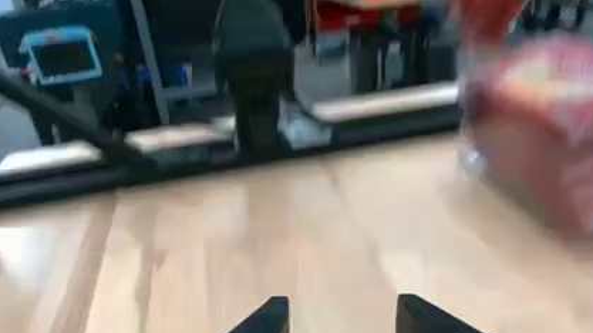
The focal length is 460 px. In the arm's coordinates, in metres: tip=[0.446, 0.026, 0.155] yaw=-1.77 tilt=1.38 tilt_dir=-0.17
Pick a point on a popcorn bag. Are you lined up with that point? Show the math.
Popcorn bag: at (580, 127)
Where the gripper would land if it went straight down: below the image
Gap right in the image ≈ 0.185 m
Gap up in the image ≈ 0.239 m
Image right, in the arm's axes = (cos(yaw), sin(yaw)) = (cos(-1.77), sin(-1.77)) = (-0.198, -0.980)
Image up, in the arm's axes = (-sin(yaw), cos(yaw)) = (0.980, -0.198)
Move = gap right * image right + gap up * image up = 0.185 * (-0.198, -0.980) + 0.239 * (0.980, -0.198) = (0.198, -0.229) m
New position = tip + move = (0.446, 0.026) + (0.198, -0.229) = (0.644, -0.203) m
Distance to move = sqrt(0.198^2 + (-0.229)^2) = 0.303 m
Lined up (within 0.02 m)? 0.303 >= 0.02, so no
